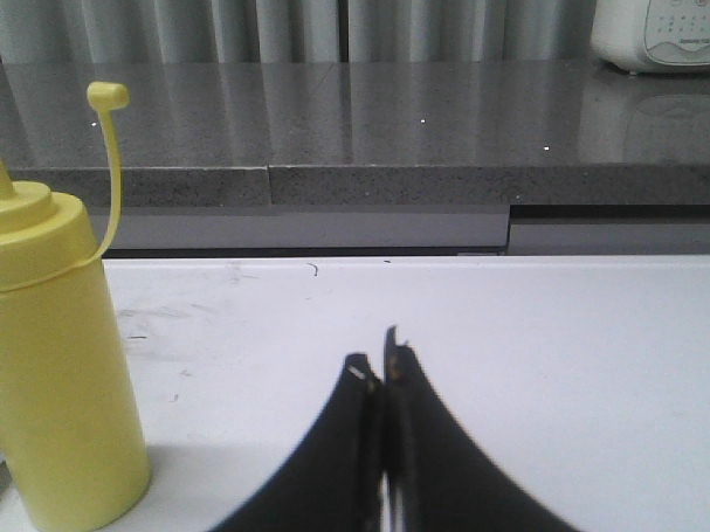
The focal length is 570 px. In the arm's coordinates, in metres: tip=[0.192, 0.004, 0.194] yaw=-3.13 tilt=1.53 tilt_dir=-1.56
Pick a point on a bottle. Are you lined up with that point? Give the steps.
Bottle: pixel (59, 368)
Spot straight below the gripper: below the image
Offset right in the image ≈ -0.145 m
Offset up in the image ≈ 0.116 m
Image right, in the arm's axes = (cos(yaw), sin(yaw)) = (cos(-3.13), sin(-3.13)) = (-1.000, -0.012)
Image up, in the arm's axes = (-sin(yaw), cos(yaw)) = (0.012, -1.000)
Move = offset right * image right + offset up * image up = -0.145 * (-1.000, -0.012) + 0.116 * (0.012, -1.000) = (0.146, -0.114) m
Target = tip + move = (0.192, 0.004) + (0.146, -0.114) = (0.338, -0.110) m
Length of the move = sqrt(0.146^2 + (-0.114)^2) = 0.185 m
Lined up (within 0.02 m)? 0.185 >= 0.02, so no
